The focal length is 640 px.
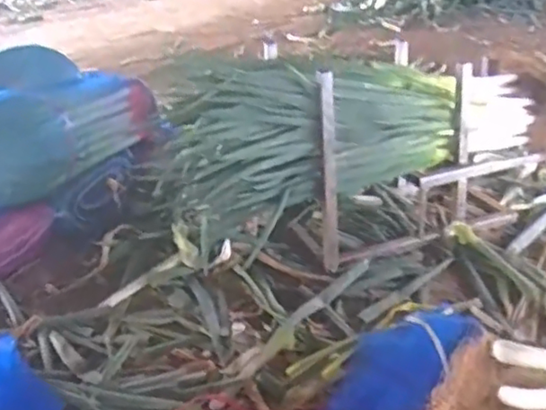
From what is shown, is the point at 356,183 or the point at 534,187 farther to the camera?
the point at 534,187

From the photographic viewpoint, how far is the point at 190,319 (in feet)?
4.137

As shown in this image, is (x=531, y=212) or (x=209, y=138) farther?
(x=531, y=212)

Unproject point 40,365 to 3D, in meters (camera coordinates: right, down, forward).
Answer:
(-0.440, 0.304, 1.201)

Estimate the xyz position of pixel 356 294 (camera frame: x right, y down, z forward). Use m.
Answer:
(0.166, 0.179, 1.278)

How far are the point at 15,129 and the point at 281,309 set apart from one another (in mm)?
719

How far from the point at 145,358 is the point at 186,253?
295 millimetres

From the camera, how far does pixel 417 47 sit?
9.245ft

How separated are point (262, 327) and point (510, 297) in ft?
1.606

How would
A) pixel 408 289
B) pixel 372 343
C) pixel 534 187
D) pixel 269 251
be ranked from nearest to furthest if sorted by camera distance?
pixel 372 343, pixel 408 289, pixel 269 251, pixel 534 187

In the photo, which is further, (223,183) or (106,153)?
(106,153)

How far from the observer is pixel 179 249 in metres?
1.402

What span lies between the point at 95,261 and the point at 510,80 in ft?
3.405

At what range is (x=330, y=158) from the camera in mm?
1255

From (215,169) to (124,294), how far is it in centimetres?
35.4

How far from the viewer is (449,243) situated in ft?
4.617

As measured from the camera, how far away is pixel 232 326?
121.1 cm

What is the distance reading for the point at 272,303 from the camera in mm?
1274

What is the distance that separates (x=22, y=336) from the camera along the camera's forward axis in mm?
1258

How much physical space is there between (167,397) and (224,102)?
0.565m

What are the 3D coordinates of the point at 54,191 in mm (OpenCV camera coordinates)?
(-526, -31, 1525)

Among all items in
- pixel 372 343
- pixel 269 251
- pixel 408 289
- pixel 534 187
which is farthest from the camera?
pixel 534 187

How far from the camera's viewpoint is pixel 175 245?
4.630ft
